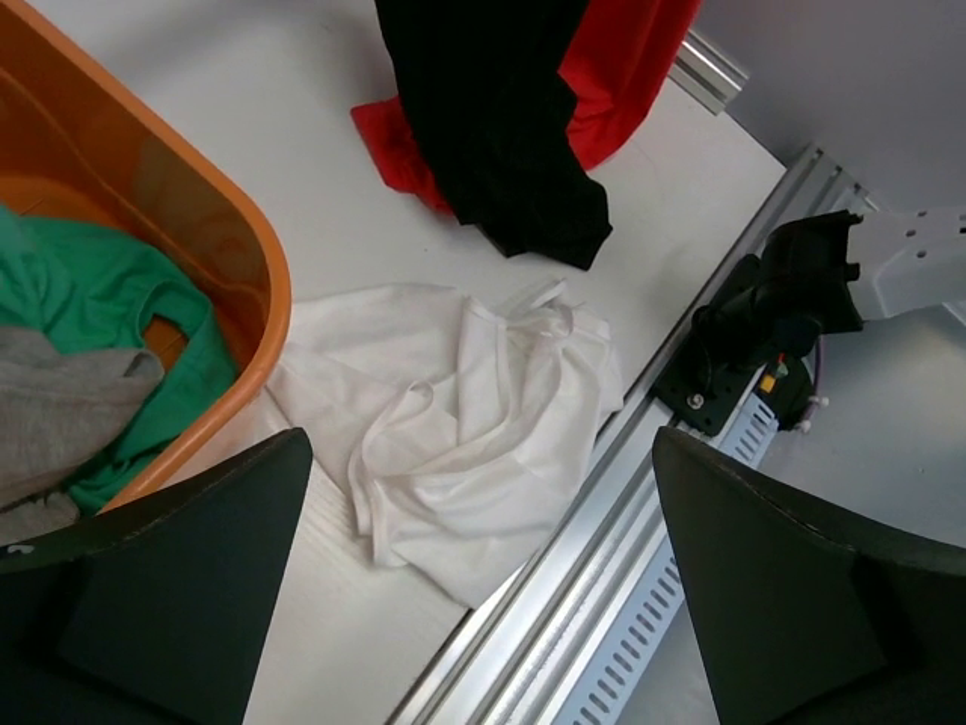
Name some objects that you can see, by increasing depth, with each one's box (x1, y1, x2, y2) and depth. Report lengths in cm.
gray cloth: [0, 326, 163, 509], 29.3 cm
orange plastic bin: [0, 0, 291, 508], 33.7 cm
green cloth: [0, 205, 237, 514], 36.1 cm
black cloth: [376, 0, 611, 269], 42.5 cm
white cloth: [269, 282, 623, 607], 42.9 cm
red cloth: [352, 0, 700, 211], 53.7 cm

